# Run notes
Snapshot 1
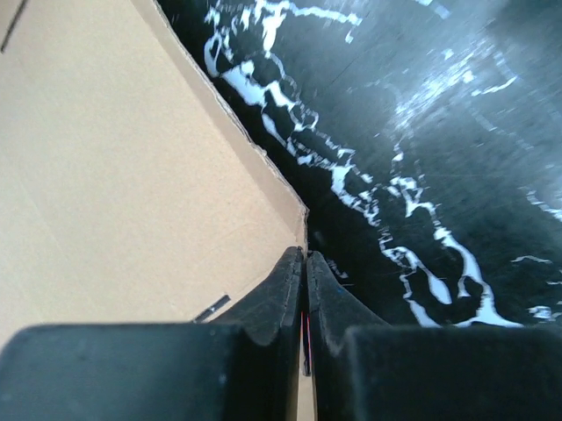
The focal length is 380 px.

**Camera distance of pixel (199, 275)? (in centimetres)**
Roughly 23.5 cm

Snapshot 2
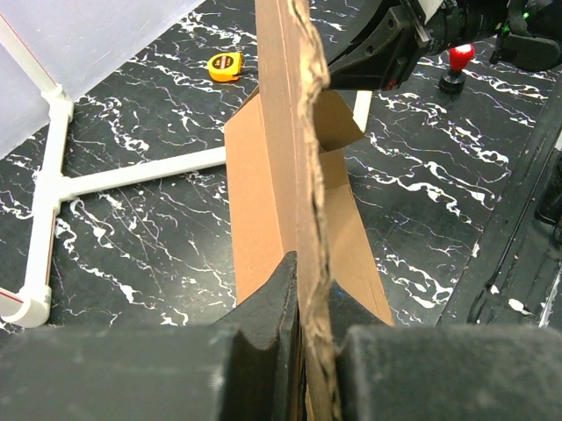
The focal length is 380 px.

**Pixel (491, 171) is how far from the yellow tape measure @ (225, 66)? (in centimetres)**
Roughly 47.9 cm

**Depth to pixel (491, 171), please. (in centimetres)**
Roughly 52.8 cm

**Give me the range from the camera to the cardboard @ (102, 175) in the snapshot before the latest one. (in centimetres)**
Roughly 26.3 cm

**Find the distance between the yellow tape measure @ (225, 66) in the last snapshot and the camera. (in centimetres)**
Roughly 68.8 cm

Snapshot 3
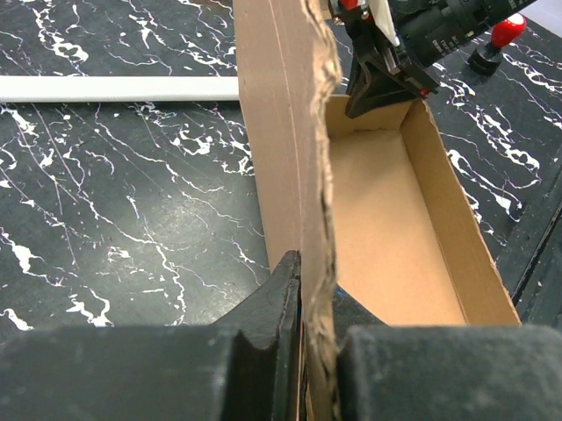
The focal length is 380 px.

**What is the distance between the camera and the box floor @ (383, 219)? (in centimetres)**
Roughly 38.4 cm

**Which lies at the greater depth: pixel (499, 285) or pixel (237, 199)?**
Pixel (237, 199)

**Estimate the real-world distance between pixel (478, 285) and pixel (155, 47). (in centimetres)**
Roughly 45.2 cm

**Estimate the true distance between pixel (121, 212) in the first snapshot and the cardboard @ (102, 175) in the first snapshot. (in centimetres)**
Roughly 2.9 cm

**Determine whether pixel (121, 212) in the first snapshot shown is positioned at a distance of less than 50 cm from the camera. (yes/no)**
Yes

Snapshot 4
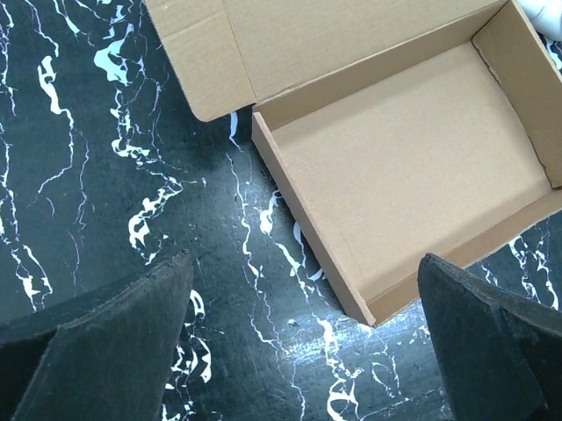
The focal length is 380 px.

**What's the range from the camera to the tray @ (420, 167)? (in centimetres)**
Roughly 35.4 cm

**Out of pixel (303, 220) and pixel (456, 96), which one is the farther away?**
Pixel (456, 96)

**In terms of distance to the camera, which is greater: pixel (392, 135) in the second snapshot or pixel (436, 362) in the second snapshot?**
Pixel (392, 135) in the second snapshot

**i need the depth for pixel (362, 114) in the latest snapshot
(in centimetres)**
Roughly 35.6 cm

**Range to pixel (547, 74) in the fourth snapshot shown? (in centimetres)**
Roughly 32.1 cm

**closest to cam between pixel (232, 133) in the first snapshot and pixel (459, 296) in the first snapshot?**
Pixel (459, 296) in the first snapshot

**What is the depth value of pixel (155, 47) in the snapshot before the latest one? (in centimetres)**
Roughly 47.5 cm

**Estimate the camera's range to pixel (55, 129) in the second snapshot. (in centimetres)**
Roughly 64.0 cm

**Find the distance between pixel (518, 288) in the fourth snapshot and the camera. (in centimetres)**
Roughly 34.8 cm

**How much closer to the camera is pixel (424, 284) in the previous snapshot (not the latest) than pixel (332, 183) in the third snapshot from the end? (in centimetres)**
16.4 cm

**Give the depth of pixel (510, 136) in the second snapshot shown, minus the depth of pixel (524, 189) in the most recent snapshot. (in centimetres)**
19.4 cm

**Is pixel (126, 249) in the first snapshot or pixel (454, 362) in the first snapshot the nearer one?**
Pixel (454, 362) in the first snapshot

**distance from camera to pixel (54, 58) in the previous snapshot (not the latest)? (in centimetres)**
Roughly 45.3 cm

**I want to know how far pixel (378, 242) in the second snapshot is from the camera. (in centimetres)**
Roughly 49.4 cm

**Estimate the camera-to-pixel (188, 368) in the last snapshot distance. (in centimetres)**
Roughly 31.3 cm

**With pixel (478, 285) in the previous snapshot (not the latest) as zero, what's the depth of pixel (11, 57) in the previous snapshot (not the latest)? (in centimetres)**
Roughly 11.0 cm

